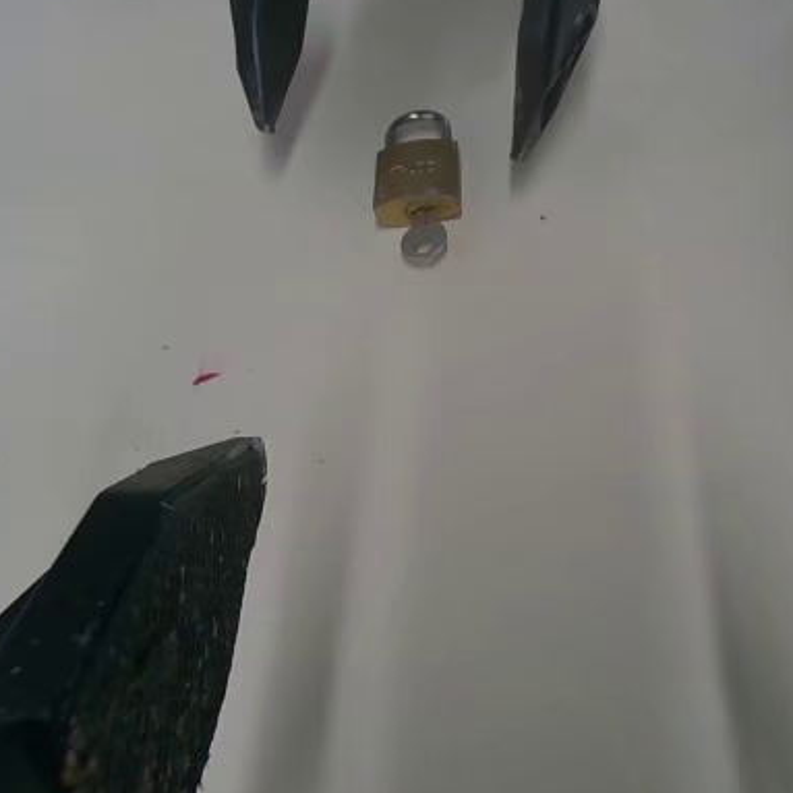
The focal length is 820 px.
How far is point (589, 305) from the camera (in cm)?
20.8
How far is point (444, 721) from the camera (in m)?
0.162
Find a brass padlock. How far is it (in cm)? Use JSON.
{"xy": [417, 187], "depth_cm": 22.3}
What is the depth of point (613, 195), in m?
0.225
